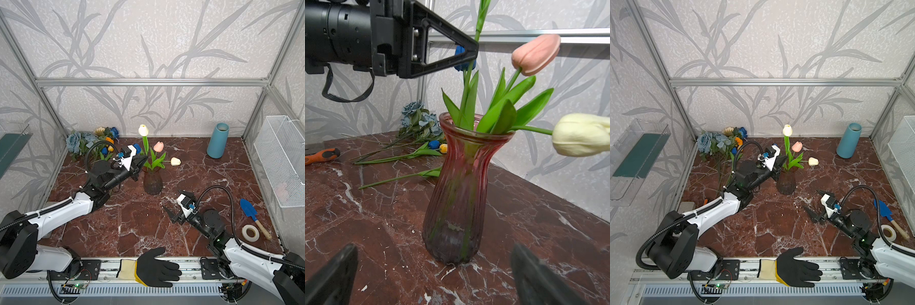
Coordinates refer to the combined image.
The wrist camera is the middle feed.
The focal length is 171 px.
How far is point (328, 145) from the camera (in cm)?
58.2
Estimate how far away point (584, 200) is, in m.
0.496
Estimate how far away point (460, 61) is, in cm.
18.8
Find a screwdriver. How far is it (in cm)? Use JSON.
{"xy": [318, 155], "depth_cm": 47.7}
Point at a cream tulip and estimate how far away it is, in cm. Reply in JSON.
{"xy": [585, 135], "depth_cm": 13.8}
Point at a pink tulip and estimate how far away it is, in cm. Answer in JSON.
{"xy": [535, 52], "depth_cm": 18.0}
